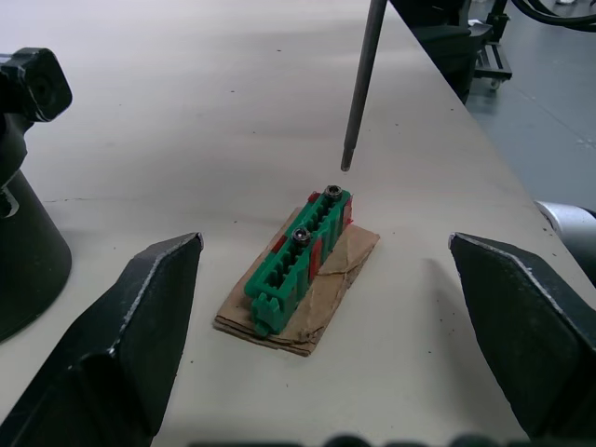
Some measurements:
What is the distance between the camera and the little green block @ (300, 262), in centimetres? 9.4 centimeters
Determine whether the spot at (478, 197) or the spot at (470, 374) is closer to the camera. the spot at (470, 374)
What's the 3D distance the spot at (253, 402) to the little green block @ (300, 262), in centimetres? 3.4 centimeters
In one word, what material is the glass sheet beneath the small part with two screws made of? Cardboard
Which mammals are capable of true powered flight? Bats
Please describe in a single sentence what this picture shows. A green and red part fitted with two screws rests on a piece of cardboard on a pale tabletop, with a thin dark rod above it and dark gripper fingers on either side.
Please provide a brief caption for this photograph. Green and red part beneath a thin rod
